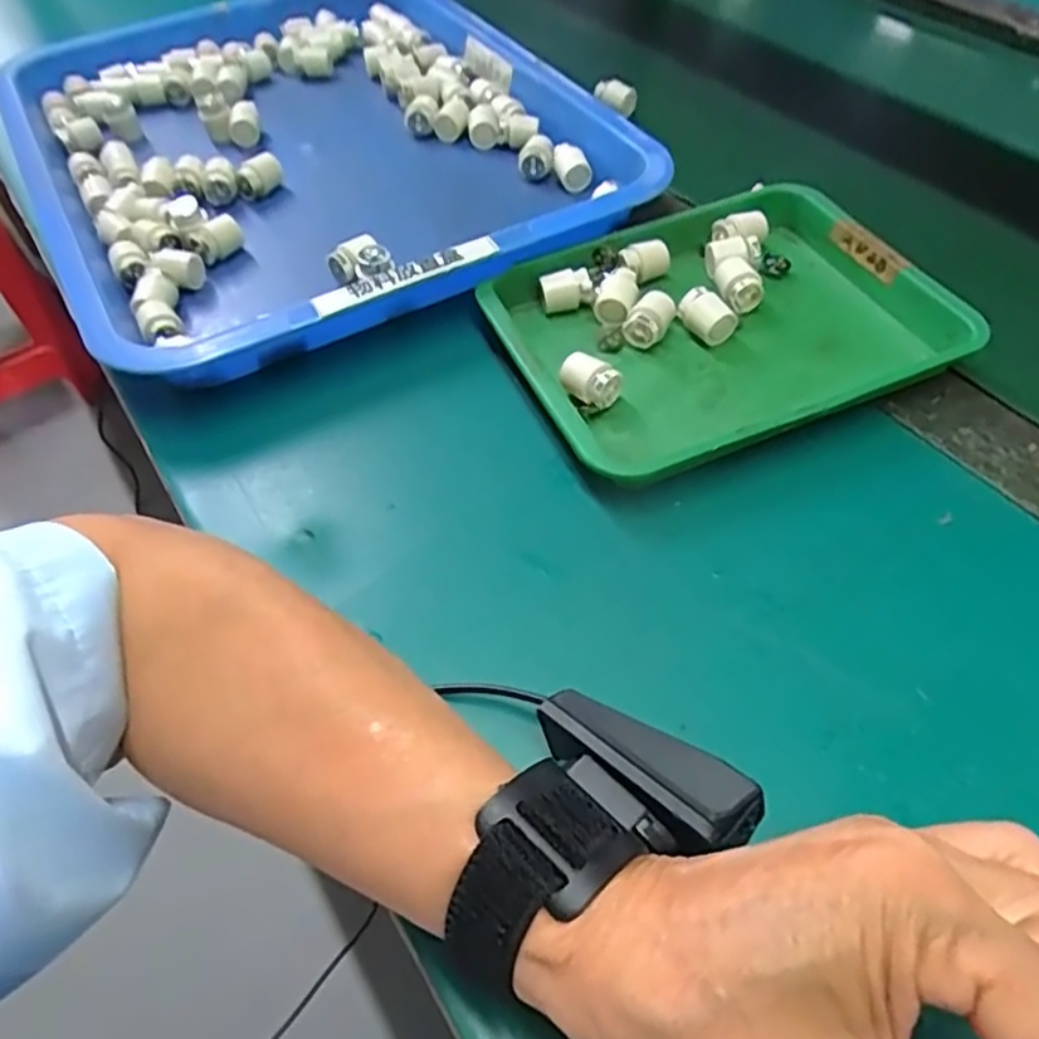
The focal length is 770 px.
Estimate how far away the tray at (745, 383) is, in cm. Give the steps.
Edge pixels: (541, 406), (923, 271)
Actual size ≈ 21.1 cm
Apparent size = sqrt((923 - 541)^2 + (406 - 271)^2) = 405 px
Depth = focal length * actual size / apparent size = 770 * 21.1 / 405 = 40.1 cm
